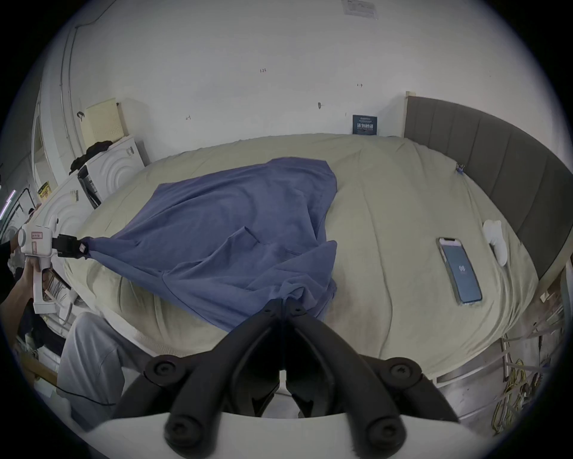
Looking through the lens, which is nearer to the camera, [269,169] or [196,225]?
[196,225]

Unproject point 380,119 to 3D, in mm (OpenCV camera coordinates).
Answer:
(639, -752, 877)

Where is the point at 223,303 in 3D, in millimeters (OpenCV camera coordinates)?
(-76, 89, 183)

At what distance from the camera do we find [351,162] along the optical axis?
51.0cm

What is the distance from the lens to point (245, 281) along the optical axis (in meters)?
0.211

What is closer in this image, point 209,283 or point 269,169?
point 209,283

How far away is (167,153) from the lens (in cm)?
119.1

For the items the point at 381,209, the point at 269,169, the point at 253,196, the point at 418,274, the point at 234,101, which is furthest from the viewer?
the point at 234,101

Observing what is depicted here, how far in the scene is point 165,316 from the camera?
199mm

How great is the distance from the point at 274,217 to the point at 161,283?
23.4 cm

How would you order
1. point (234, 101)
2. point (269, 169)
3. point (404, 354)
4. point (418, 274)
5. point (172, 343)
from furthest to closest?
1. point (234, 101)
2. point (269, 169)
3. point (418, 274)
4. point (172, 343)
5. point (404, 354)

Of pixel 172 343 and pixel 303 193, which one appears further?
pixel 303 193

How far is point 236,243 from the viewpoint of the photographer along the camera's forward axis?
0.271 m

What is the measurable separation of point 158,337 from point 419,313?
380mm

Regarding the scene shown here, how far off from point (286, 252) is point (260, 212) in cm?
11.9

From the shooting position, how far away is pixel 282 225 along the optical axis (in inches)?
12.17

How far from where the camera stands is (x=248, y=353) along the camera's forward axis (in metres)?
0.057

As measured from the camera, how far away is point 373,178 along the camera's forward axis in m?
0.419

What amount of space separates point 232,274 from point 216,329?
0.082 meters

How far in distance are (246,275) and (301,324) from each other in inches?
6.44

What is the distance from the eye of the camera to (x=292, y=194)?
0.374 meters

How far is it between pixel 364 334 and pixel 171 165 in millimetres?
1136

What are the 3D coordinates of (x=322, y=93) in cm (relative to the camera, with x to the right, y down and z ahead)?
(22.6, -86.6, 83.8)
